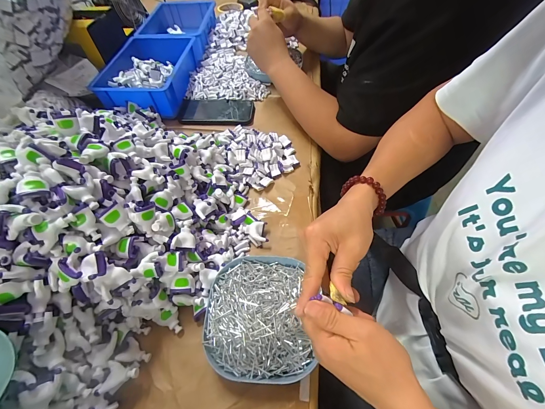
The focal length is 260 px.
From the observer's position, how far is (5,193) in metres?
0.272

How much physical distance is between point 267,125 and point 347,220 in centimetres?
37.4

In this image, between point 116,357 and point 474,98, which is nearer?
point 474,98

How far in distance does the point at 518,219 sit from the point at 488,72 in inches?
5.45

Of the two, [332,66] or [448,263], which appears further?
[332,66]

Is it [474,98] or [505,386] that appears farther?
[474,98]

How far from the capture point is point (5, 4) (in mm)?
456

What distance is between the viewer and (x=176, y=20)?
94.2cm

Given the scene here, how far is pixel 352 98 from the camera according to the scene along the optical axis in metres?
0.432

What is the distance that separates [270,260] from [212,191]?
15.1 cm

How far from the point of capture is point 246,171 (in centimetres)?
47.6

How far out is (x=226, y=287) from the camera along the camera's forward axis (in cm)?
32.9

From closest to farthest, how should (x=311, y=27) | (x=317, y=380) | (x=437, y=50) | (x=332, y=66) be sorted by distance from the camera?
(x=317, y=380) < (x=437, y=50) < (x=311, y=27) < (x=332, y=66)

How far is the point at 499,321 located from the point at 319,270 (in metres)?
0.128

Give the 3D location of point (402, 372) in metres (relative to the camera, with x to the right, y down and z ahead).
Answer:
(0.096, 0.124, 0.189)

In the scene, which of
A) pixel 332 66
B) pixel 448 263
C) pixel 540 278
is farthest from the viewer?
pixel 332 66

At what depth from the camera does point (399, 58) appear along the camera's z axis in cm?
37.3

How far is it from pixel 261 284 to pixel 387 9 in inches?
16.89

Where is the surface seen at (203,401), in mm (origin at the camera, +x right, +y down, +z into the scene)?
(-79, 224, 293)

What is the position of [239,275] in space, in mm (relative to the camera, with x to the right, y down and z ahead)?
(-45, 95, 344)

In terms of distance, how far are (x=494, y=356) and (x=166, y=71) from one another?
821mm

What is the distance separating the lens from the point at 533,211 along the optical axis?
16.5 centimetres

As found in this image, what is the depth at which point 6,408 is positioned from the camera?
254mm
